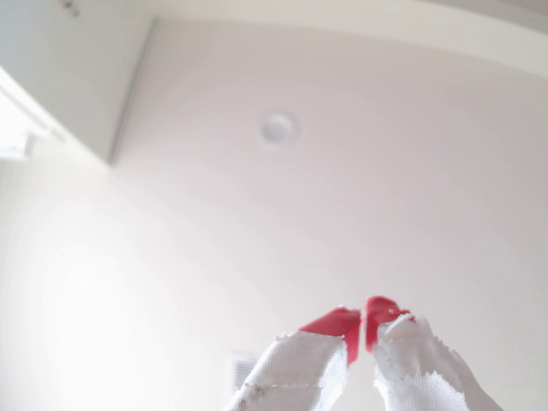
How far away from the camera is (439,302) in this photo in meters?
0.83

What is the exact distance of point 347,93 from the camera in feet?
2.96

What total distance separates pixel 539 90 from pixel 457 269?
18.24 inches

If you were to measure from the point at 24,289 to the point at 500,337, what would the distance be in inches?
40.10

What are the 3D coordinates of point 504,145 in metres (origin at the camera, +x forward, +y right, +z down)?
(0.870, 0.470, -0.128)

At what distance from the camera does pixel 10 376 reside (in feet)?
2.83

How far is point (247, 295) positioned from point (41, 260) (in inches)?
18.56

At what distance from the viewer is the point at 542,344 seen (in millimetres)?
795

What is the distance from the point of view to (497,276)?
0.83m

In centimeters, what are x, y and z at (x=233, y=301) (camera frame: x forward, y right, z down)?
(84.8, -7.6, 17.5)

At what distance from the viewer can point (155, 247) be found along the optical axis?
875 millimetres

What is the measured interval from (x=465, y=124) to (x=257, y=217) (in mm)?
457

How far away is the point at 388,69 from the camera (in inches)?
35.76

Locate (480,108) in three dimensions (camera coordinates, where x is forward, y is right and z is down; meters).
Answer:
(0.886, 0.426, -0.207)

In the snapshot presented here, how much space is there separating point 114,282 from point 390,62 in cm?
71.5

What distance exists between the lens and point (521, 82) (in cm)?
89.4

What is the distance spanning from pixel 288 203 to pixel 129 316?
384 millimetres

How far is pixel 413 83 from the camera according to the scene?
0.90m
